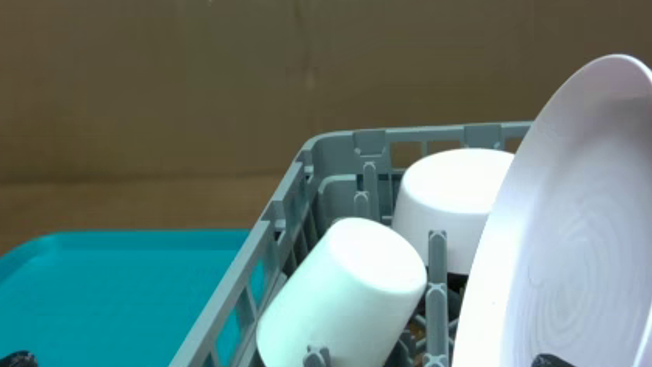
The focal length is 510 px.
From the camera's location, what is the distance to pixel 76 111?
67.6 centimetres

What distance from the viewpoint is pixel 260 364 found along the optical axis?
11.33 inches

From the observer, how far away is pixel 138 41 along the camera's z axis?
0.61 meters

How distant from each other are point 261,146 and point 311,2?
0.621 ft

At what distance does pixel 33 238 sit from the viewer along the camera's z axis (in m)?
0.57

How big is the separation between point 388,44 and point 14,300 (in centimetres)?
46.7

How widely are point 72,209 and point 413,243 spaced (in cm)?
48.6

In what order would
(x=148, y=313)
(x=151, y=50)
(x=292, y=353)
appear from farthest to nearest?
(x=151, y=50) → (x=148, y=313) → (x=292, y=353)

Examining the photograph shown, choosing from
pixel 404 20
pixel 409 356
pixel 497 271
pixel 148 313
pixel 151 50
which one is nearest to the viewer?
pixel 497 271

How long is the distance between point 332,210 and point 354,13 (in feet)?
0.75

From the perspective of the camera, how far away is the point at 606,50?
54.4 centimetres

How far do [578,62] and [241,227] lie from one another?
0.39 metres

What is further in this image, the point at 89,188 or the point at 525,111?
the point at 89,188

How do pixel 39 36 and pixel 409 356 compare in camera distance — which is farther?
pixel 39 36

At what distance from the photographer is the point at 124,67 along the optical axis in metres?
0.63

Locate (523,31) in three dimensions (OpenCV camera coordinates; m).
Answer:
(0.204, -0.157, 0.546)

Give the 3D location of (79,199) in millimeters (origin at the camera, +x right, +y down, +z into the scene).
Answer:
(-337, 22, 662)

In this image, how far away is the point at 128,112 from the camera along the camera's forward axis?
0.66 meters

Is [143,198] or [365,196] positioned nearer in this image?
[365,196]

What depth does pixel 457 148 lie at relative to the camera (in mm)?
446

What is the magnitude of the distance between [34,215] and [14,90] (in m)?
0.19

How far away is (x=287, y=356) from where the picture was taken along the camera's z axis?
0.838 feet

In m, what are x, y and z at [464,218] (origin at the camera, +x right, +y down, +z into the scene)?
(0.088, 0.023, 0.331)
